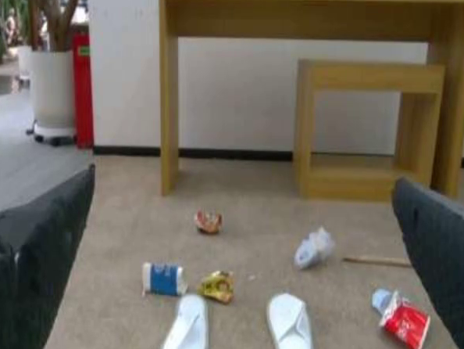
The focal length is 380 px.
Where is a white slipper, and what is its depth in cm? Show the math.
Pixel: (290, 326)
Edge pixels: (273, 338), (311, 331)
Size in the image = √((311 - 273)² + (338 - 331)²) = 39 px
Actual size ≈ 9.4 cm
Depth = focal length × actual size / size in the image = 380 × 9.4 / 39 = 91.6 cm
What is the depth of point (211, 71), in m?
2.201
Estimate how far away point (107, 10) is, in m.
2.154
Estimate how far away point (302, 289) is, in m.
1.078
